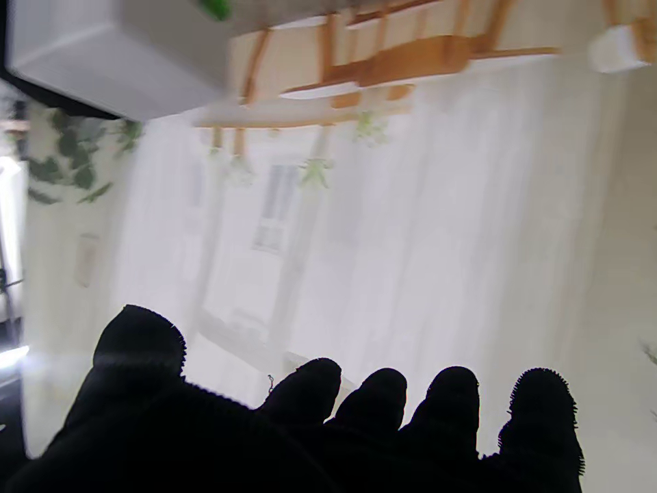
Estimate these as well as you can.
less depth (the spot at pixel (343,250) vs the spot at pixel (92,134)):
spot at pixel (343,250)
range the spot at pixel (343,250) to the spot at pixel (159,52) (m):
0.412
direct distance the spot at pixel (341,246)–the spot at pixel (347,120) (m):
0.194
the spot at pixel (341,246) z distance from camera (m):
0.529
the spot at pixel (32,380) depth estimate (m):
1.014
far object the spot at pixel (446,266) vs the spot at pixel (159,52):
spot at pixel (446,266)
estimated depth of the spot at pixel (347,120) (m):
0.567
